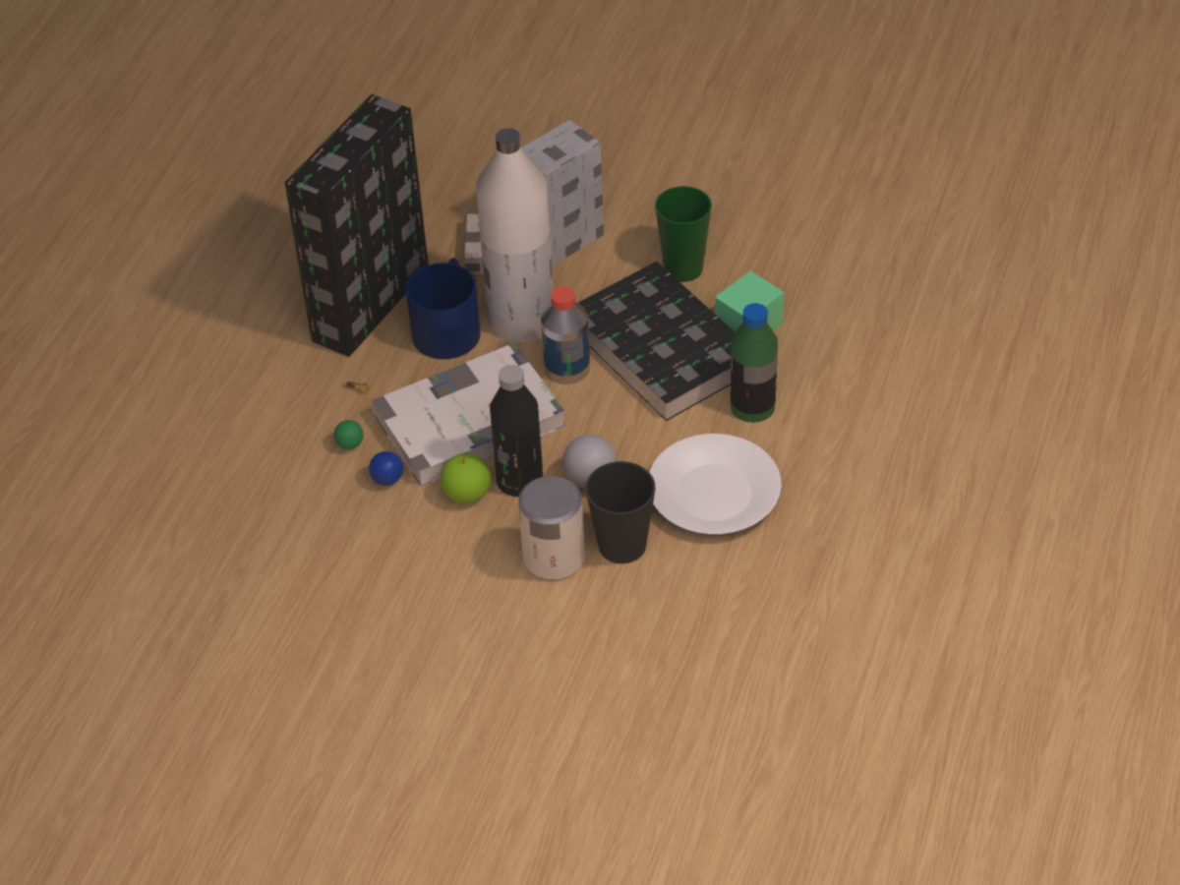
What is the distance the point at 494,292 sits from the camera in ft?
9.879

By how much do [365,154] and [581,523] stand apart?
1.776 feet

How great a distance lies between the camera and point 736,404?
2.943m

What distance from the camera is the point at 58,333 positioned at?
3099mm

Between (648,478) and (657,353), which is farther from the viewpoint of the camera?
(657,353)

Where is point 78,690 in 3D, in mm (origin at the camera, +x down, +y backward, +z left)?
(285, -2706, 588)

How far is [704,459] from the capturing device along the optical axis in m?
2.904

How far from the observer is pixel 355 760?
8.622 feet

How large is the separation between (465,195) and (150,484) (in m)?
0.640

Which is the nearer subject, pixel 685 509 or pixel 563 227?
pixel 685 509

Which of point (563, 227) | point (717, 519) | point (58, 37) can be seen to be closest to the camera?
point (717, 519)

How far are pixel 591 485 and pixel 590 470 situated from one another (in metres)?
0.077

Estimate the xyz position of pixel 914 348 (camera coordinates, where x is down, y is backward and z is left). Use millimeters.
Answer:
(-121, -3031, -417)

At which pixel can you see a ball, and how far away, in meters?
[385, 468], 2.870 meters

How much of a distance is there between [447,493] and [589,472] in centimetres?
17.4

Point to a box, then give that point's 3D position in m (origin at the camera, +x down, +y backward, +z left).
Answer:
(570,187), at (-0.334, -3.083, 0.025)

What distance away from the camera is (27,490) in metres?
2.916

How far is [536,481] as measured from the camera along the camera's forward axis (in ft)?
9.028

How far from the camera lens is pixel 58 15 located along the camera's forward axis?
356.0 centimetres
